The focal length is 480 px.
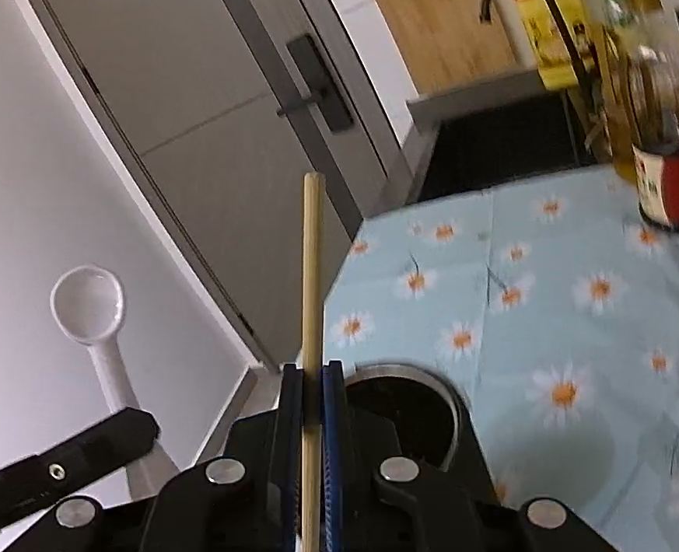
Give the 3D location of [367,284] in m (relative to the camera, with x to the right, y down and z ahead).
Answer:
(0.037, 0.012, 0.638)

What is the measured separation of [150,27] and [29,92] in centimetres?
49.3

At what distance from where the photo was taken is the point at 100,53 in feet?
4.22

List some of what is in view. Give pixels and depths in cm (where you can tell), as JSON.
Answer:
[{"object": "black faucet", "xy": [561, 25], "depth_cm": 76.5}, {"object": "wooden chopstick", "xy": [311, 282]}]

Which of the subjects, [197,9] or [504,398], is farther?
[197,9]

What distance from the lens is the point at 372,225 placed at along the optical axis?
0.77 metres

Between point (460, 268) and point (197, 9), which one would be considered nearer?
point (460, 268)

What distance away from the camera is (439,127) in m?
1.03

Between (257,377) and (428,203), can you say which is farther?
(257,377)

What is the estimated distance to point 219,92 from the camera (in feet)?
4.22

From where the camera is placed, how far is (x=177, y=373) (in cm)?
168.8

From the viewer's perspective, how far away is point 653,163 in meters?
0.41

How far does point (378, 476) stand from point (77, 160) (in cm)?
166.3

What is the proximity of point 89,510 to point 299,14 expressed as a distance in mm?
1231

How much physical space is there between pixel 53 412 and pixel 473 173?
1339 mm

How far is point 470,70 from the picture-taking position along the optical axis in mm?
1014

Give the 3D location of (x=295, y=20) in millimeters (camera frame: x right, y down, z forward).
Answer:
(-105, -649, 1090)

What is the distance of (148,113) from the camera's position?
139.5 cm
